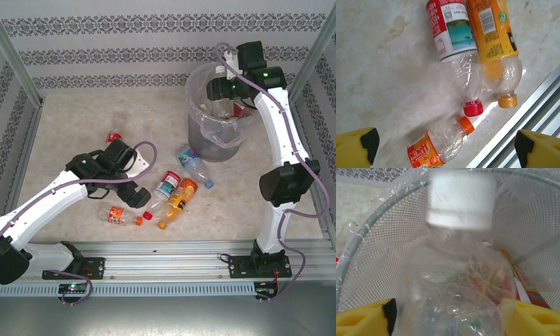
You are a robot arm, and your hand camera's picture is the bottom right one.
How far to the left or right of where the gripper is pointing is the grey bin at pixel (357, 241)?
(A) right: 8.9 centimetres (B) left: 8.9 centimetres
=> B
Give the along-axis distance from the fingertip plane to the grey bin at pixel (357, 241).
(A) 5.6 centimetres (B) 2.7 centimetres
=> A
